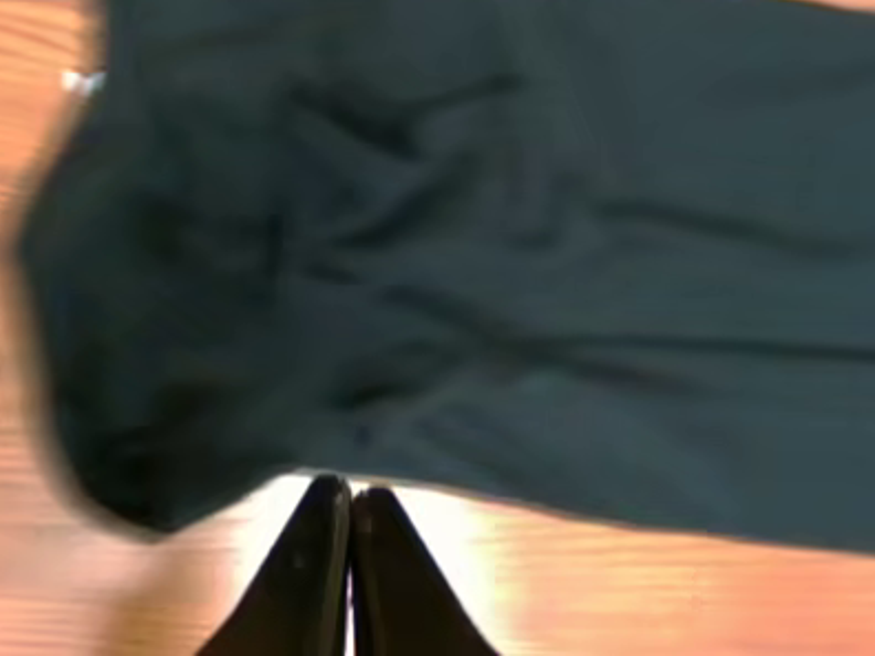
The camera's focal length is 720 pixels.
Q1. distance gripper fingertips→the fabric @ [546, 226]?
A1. 25.6 centimetres

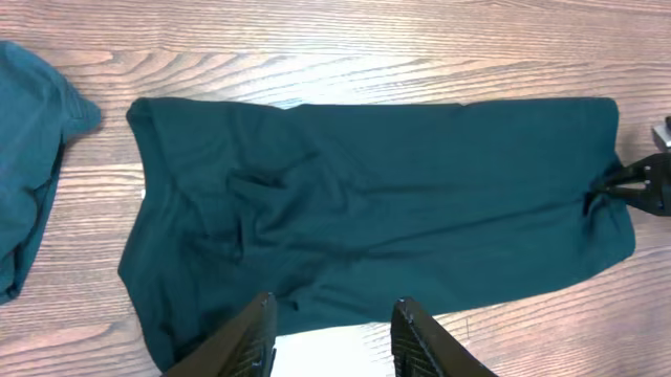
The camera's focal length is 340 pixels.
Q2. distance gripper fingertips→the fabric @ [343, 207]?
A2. 30.5 centimetres

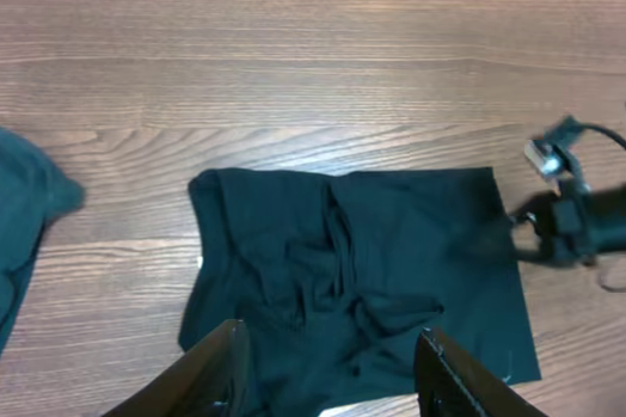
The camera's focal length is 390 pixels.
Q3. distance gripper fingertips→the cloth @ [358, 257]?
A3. 35.7 centimetres

